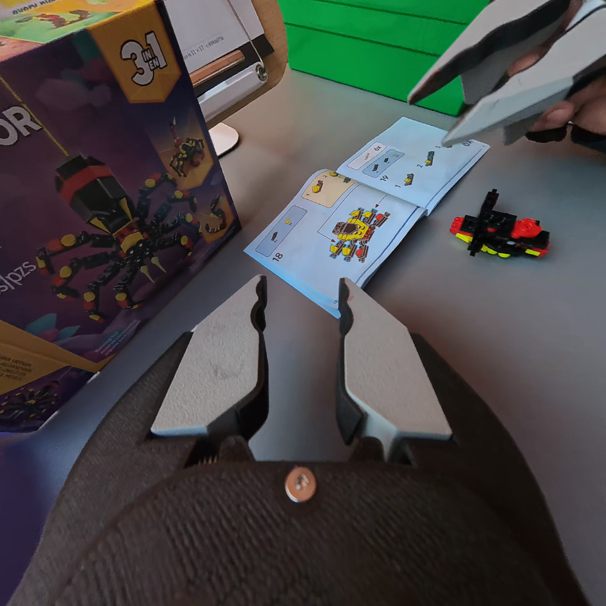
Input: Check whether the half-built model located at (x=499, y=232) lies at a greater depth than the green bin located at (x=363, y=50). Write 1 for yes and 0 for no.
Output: 0
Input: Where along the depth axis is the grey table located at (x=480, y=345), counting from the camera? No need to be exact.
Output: 17 cm or so.
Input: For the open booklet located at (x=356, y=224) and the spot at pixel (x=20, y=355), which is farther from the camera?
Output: the open booklet located at (x=356, y=224)
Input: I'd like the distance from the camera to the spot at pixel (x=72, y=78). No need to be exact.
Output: Maybe 10 cm.
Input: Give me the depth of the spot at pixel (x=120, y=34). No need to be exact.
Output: It's roughly 11 cm from the lens.
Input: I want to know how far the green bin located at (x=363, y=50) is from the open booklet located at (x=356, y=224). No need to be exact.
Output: My estimate is 26 cm.
